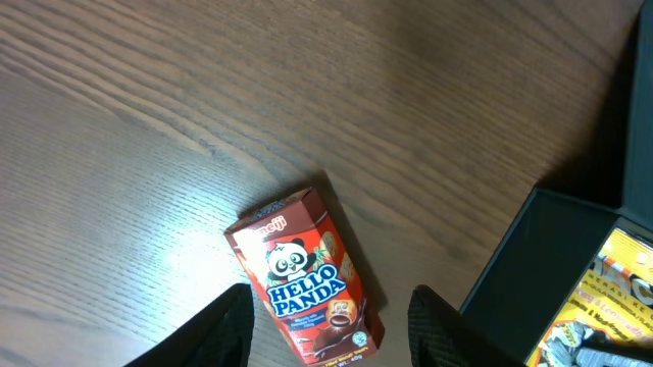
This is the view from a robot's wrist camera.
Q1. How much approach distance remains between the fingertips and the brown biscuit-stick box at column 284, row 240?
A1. ~12.8cm

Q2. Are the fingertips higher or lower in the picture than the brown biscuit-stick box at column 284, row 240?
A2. lower

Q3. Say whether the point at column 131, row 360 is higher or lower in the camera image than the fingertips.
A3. lower

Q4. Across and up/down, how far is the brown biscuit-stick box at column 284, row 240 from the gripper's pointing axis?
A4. 3.2cm to the left, 7.0cm down

